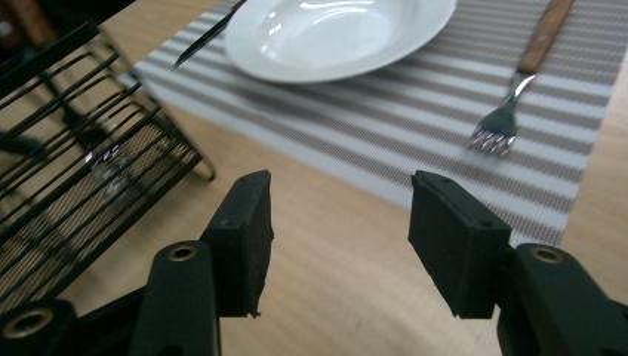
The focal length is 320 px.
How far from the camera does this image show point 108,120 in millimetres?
344

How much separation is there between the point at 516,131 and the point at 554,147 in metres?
0.02

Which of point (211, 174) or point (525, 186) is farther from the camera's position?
point (211, 174)

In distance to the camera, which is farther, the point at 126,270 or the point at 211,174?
the point at 211,174

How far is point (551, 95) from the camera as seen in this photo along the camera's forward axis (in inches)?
9.06

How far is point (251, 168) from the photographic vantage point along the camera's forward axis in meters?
0.26

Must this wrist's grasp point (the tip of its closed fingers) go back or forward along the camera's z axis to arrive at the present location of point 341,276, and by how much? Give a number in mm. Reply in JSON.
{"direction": "forward", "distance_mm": 77}

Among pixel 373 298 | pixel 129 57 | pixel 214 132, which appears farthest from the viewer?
pixel 129 57

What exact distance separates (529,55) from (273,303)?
261 mm

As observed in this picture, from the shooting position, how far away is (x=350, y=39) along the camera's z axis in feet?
1.03

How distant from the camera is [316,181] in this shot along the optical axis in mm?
233

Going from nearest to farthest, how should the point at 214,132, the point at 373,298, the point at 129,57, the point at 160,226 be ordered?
the point at 373,298, the point at 160,226, the point at 214,132, the point at 129,57

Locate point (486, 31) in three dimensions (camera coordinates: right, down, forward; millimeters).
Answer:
(156, -131, 287)

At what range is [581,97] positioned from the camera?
0.22 metres

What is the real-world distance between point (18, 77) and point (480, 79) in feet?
0.94

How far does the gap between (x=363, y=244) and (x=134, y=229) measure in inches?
6.94

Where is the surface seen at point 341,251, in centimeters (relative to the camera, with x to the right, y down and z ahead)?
(1.7, 4.5, 19.9)

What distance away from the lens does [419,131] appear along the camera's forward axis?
9.37 inches

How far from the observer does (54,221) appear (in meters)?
0.27

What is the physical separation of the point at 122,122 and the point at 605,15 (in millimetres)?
455

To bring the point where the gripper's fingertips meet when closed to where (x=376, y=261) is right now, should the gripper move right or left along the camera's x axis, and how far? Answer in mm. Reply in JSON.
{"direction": "right", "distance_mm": 29}

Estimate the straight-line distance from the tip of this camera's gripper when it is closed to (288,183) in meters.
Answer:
0.13

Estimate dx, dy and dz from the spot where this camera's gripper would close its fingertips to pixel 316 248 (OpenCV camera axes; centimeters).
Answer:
(-0.7, 3.8, 9.1)

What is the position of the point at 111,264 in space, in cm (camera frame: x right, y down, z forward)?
(-14.7, 6.3, 23.3)

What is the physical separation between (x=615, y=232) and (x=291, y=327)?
182 mm

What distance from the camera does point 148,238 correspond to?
239mm

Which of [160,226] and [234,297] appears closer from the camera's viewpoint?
[234,297]
